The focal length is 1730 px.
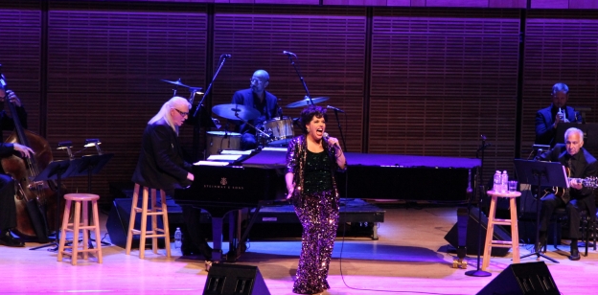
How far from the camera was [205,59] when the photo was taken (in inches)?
782

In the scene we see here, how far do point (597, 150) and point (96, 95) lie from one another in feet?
19.7

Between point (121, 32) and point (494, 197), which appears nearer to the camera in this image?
point (494, 197)

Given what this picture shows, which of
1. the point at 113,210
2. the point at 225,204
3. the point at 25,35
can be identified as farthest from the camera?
the point at 25,35

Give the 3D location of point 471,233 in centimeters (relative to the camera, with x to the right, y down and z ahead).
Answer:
(150, 75, 1503)

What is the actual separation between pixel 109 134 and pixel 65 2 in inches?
62.7

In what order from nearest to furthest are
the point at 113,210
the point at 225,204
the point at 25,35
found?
the point at 225,204 → the point at 113,210 → the point at 25,35

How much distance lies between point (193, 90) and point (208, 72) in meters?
2.36

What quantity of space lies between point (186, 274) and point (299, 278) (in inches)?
55.4

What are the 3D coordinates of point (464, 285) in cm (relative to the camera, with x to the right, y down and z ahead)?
(123, 103, 1284)

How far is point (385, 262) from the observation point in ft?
47.4

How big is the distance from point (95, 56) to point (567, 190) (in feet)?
21.2

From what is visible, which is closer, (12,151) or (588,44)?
(12,151)

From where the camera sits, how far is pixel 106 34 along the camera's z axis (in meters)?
19.6

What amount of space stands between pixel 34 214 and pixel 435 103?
670 cm

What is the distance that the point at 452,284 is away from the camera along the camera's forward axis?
42.3 feet

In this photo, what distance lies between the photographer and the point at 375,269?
13908 millimetres

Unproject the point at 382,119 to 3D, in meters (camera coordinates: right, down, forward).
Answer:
(0.99, -0.33, 20.47)

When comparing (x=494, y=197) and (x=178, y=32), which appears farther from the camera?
(x=178, y=32)

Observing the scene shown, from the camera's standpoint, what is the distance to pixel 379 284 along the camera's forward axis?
41.9 feet

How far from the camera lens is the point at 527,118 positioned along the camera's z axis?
20.6 metres

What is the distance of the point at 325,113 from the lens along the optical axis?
1239cm

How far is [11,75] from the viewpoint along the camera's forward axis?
1940 centimetres
